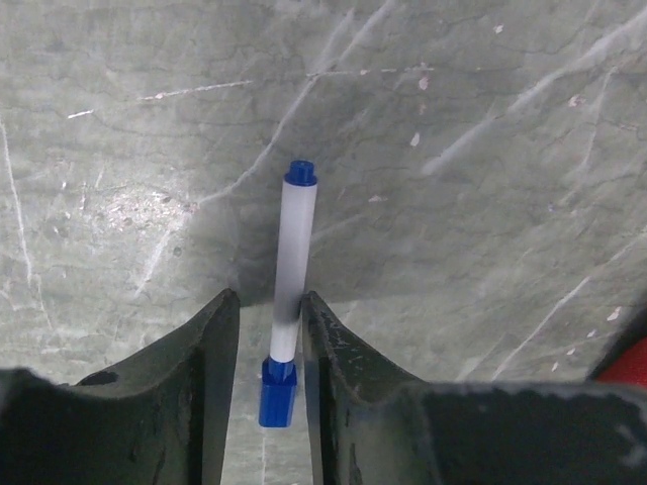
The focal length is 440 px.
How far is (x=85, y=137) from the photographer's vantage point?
118 millimetres

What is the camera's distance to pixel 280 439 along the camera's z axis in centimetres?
18.9

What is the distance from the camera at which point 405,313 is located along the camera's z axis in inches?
6.37

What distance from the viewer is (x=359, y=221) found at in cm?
14.1

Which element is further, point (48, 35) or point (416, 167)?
point (416, 167)

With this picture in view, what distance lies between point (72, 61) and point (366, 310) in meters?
0.119

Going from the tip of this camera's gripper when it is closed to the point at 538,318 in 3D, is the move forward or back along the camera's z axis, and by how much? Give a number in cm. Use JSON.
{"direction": "forward", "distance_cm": 2.2}

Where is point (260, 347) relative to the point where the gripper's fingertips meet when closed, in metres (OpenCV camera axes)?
(-0.005, 0.021, 0.014)

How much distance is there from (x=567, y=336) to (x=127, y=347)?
0.551 ft

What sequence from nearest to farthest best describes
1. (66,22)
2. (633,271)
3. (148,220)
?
(66,22) → (148,220) → (633,271)

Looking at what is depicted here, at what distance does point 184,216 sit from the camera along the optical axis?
133 mm

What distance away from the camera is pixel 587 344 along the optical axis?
0.180 metres

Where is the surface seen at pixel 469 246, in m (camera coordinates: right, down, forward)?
(0.048, 0.001, 0.150)

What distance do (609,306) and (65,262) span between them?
0.195m

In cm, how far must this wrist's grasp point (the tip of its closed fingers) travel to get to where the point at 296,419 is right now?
6.7

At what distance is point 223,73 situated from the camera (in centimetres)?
11.4

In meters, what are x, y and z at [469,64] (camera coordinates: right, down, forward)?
(0.039, -0.048, 0.121)

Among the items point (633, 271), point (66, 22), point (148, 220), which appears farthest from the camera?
point (633, 271)

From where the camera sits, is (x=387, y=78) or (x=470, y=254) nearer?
(x=387, y=78)

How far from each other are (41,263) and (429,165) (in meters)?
0.127

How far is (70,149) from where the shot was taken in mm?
118

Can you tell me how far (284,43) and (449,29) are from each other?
0.043 metres

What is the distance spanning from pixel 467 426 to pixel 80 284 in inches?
5.58

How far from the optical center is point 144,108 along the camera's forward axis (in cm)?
11.6

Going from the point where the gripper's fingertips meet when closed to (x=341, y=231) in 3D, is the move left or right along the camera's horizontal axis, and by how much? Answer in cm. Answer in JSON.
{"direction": "right", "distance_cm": 2.4}

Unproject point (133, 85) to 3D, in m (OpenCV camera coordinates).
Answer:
(-0.051, -0.042, 0.113)
